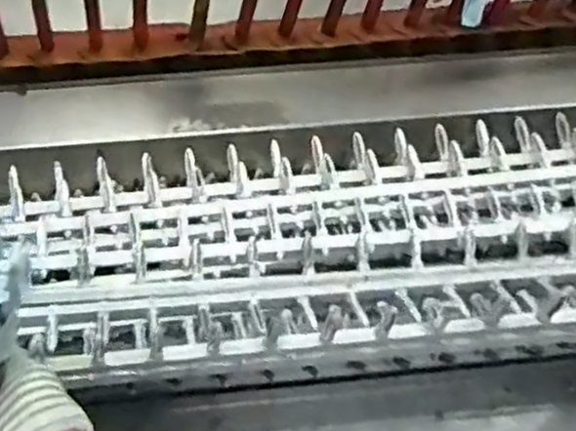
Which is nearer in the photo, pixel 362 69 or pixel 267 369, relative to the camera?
pixel 267 369

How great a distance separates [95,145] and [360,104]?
1.101 feet

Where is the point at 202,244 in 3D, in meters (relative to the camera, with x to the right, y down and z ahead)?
(-0.086, 0.028, 0.694)

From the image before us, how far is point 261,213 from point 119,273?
0.16 m

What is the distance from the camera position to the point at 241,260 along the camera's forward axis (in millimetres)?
708

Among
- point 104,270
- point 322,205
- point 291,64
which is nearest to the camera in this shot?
point 104,270

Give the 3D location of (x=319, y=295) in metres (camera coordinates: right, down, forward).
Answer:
(0.025, 0.074, 0.689)

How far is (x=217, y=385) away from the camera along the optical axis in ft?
2.39

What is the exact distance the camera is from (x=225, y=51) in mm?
797

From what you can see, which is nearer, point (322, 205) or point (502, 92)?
point (322, 205)

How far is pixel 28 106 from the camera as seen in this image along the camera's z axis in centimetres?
90.0

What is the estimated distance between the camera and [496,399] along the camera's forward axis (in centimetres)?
88.6

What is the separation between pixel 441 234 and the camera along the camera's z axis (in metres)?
0.76

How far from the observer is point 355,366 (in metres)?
0.76

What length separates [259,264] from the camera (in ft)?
2.34

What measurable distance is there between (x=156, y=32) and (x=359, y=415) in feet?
1.57

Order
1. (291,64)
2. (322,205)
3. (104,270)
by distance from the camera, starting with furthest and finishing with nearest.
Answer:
1. (291,64)
2. (322,205)
3. (104,270)

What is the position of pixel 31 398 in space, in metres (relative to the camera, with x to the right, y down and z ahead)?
(-0.174, 0.125, 0.466)

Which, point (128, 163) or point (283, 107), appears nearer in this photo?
point (128, 163)

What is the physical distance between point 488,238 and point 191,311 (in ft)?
1.05

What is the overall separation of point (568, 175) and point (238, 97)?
14.45 inches

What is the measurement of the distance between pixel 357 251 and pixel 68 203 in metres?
0.29

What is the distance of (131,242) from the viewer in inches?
27.12
